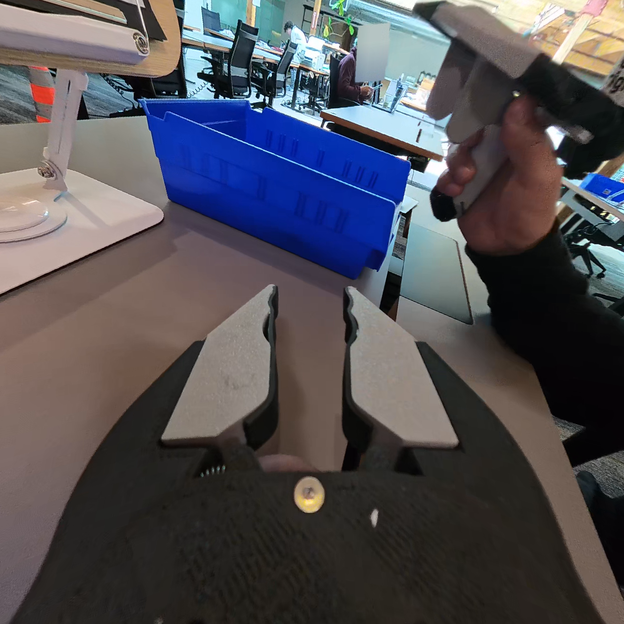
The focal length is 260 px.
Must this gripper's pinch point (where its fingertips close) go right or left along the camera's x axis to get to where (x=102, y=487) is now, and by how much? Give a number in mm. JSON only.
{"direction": "left", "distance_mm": 43}

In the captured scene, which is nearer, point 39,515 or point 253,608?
point 253,608

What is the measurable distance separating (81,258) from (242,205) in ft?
0.532

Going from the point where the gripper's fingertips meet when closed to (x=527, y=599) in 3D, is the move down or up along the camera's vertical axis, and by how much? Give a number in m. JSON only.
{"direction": "down", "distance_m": 0.057}

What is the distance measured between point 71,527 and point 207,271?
0.239 metres

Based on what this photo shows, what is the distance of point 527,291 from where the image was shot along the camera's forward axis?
276mm

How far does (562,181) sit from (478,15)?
9.916 ft

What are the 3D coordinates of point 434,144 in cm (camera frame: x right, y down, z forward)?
(79.6, -108.7, 170.2)

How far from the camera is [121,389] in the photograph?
0.546 ft

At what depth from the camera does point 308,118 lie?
4874mm

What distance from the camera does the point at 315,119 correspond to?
193.73 inches

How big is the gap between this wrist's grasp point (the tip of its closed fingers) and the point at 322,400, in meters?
0.093

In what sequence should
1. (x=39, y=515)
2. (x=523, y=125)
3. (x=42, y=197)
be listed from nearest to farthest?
(x=39, y=515)
(x=523, y=125)
(x=42, y=197)

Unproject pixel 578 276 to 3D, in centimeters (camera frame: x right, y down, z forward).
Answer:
(26.7, -3.6, 26.2)

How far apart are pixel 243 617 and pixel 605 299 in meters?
3.546

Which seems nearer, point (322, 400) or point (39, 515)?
point (39, 515)

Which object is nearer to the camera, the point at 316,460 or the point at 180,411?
the point at 180,411

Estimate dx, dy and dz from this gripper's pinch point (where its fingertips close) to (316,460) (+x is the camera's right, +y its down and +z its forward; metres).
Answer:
(0.003, 0.109, 0.014)

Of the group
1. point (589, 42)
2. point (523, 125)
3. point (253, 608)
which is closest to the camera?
point (253, 608)

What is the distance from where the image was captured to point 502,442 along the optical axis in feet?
0.206

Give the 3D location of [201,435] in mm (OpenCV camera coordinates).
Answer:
(-27, 30, 64)

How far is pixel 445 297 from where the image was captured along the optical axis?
13.61 inches

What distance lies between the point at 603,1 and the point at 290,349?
7.693 metres

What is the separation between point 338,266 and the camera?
31.1 centimetres

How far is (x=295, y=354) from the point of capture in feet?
0.720

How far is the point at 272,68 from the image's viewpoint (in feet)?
12.929

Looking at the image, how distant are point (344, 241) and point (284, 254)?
79 millimetres
